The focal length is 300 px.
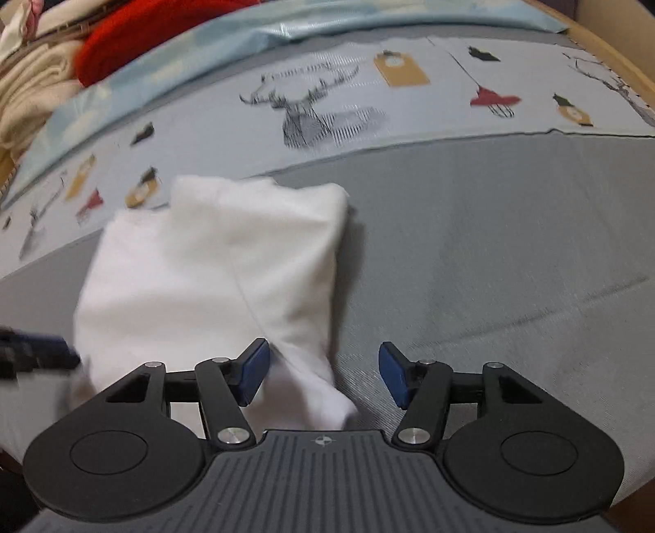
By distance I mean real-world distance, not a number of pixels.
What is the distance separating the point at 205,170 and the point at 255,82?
0.729ft

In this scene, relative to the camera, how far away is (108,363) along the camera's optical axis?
0.574 ft

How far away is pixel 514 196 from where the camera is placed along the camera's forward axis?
23.4 centimetres

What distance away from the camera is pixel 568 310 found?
179 millimetres

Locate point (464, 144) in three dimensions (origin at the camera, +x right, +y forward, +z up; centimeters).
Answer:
(14.7, 27.4, 13.7)

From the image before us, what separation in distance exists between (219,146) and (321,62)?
239 millimetres

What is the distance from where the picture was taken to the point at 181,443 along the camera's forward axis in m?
0.052

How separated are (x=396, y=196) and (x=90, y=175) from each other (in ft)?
1.826

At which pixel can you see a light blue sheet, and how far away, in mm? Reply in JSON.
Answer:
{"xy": [204, 49], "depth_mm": 543}

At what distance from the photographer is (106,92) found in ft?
1.991

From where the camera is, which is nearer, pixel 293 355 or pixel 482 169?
pixel 293 355

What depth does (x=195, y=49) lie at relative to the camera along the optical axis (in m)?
0.560

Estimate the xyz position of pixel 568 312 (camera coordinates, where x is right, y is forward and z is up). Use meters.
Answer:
(0.187, 0.178, -0.027)

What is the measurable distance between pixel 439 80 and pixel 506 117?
0.113 meters

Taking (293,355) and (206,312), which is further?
(206,312)

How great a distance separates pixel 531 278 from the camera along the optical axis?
0.198m

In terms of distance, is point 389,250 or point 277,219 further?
point 389,250

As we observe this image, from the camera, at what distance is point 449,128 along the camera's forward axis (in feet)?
0.949
